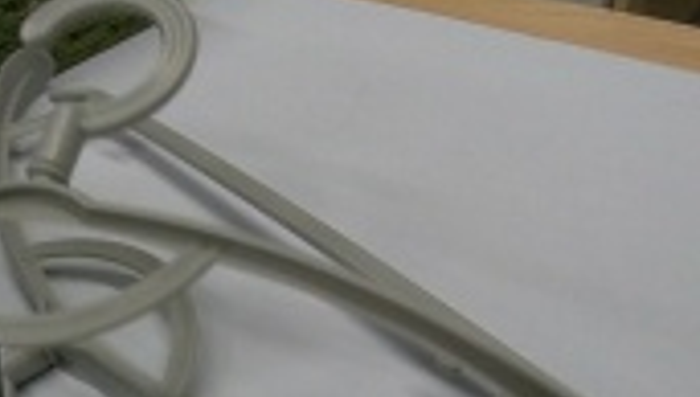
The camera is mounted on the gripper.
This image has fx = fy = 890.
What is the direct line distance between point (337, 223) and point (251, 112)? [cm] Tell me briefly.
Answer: The Euclidean distance from point (337, 223) to point (251, 112) measures 10.8 cm.
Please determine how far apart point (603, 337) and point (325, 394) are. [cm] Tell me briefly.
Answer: Point (603, 337) and point (325, 394) sit about 10.0 cm from each other.
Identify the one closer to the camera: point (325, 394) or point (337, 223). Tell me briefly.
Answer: Of point (325, 394) and point (337, 223), the one in front from the camera's view is point (325, 394).
